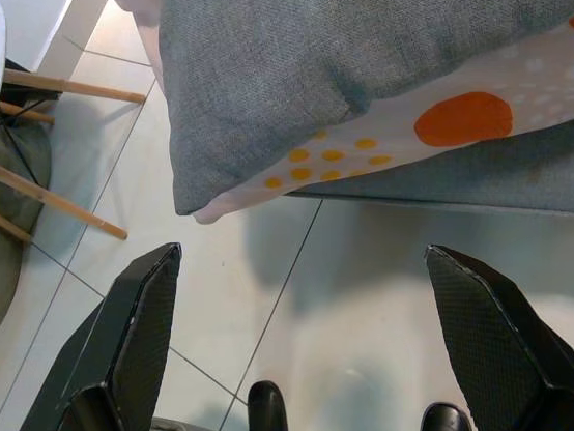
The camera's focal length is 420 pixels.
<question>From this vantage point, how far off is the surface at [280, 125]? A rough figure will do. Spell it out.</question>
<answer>eighteen centimetres</answer>
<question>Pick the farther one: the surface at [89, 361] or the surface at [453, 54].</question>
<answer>the surface at [453, 54]</answer>
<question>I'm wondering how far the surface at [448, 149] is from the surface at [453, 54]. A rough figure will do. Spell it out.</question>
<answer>fifteen centimetres</answer>
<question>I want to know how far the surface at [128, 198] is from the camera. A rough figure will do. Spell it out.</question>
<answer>one hundred five centimetres</answer>
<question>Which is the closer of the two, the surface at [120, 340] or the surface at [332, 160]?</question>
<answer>the surface at [120, 340]</answer>
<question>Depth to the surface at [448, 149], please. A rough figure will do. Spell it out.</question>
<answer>thirty-one centimetres</answer>
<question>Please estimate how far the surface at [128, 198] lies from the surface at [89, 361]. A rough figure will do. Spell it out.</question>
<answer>one hundred five centimetres</answer>
